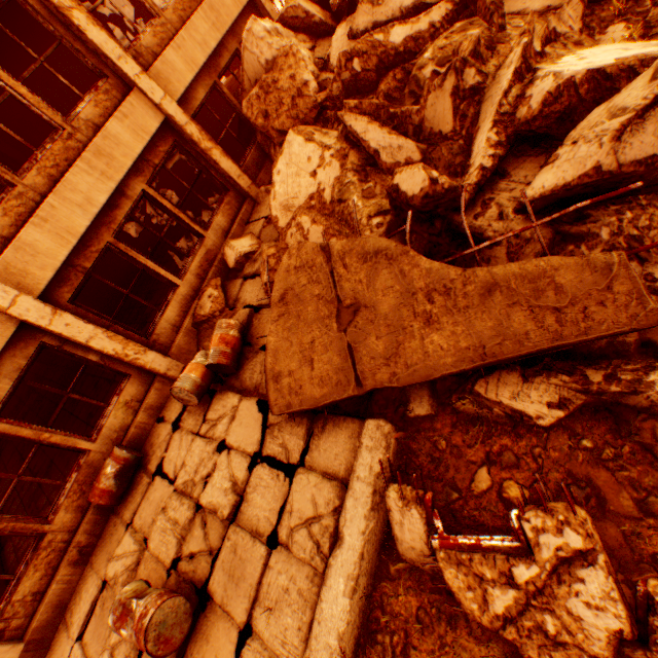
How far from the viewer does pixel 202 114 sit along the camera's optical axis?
52.2 feet

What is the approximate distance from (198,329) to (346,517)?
559cm

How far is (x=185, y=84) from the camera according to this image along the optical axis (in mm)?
7434

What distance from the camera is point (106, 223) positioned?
6344 millimetres

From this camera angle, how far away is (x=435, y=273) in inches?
127

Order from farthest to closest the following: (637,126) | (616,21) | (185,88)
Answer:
(185,88), (616,21), (637,126)

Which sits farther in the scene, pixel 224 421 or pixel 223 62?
pixel 223 62

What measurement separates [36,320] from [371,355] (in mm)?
5608

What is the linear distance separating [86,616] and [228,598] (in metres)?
3.39

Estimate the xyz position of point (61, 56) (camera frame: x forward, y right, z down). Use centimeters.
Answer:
(1186, -965, -984)

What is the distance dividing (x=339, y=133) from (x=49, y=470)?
10211 millimetres

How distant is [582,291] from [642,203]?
1.53 m

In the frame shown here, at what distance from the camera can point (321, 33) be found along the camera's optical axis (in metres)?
8.38

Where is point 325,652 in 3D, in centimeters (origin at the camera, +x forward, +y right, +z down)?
(293, -3, 288)

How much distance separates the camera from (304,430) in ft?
14.2

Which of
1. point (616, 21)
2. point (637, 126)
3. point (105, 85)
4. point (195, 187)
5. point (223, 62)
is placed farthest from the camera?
point (195, 187)

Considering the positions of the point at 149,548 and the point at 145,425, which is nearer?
the point at 149,548

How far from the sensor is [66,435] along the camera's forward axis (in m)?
5.88

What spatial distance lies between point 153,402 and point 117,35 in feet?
51.0

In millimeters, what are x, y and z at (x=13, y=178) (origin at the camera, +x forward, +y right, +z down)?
(5371, -5145, -2459)

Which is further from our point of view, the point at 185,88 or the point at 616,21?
the point at 185,88

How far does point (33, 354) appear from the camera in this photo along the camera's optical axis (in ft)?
18.1

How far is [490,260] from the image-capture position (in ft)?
12.3
